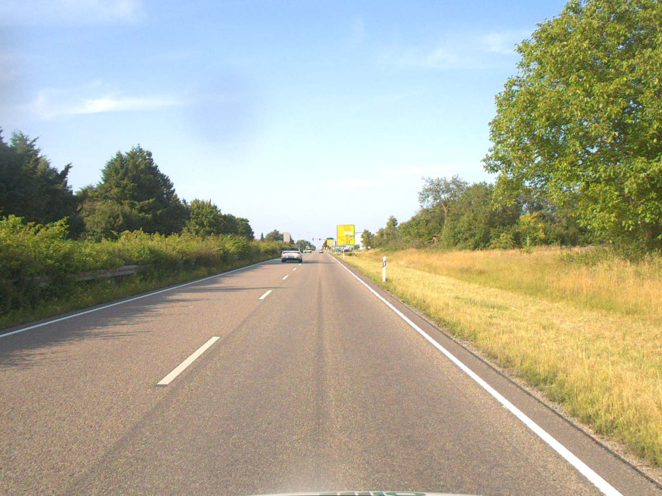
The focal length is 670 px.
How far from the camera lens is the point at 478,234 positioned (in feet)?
255

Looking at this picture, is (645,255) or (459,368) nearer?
(459,368)

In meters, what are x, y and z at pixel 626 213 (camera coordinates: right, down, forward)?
(10.30, -1.17, 23.23)

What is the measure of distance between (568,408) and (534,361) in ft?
7.17

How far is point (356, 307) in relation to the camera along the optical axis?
1727 cm

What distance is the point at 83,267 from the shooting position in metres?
17.9

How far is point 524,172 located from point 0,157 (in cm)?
4179

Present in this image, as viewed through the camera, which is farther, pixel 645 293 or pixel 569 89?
pixel 569 89

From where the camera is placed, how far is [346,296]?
2089 centimetres

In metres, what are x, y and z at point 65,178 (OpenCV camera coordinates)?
(-26.77, -6.70, 67.57)

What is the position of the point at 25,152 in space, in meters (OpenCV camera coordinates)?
(-29.64, -8.81, 65.03)

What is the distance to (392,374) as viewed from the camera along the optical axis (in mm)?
8178

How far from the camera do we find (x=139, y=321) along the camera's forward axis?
45.1 feet

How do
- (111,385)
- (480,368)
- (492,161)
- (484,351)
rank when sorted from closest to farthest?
(111,385), (480,368), (484,351), (492,161)

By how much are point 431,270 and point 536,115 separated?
18.9 m

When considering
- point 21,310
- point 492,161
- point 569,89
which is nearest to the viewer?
point 21,310

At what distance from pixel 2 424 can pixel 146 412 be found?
1201mm

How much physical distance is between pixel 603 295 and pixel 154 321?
11389 millimetres

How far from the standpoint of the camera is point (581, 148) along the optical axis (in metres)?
23.9

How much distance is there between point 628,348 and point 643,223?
15840mm

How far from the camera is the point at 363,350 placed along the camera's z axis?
10043mm

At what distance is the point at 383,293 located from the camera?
2222 cm

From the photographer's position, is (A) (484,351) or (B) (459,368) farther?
(A) (484,351)
